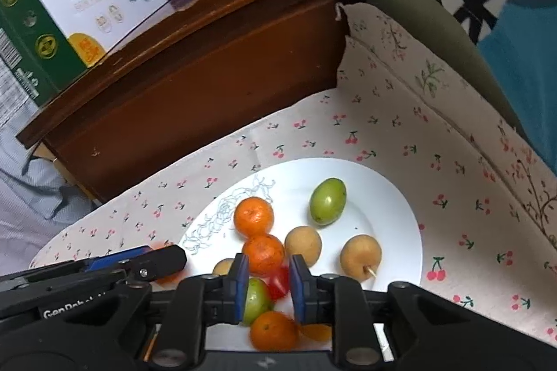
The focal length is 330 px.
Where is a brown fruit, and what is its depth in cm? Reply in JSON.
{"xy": [361, 254], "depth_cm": 19.2}
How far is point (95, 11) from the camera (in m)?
0.340
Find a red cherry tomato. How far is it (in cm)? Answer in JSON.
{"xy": [278, 280], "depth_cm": 21.1}
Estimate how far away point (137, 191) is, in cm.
41.4
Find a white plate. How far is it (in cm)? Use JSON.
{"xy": [378, 211], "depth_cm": 22.7}
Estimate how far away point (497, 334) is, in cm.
5.4
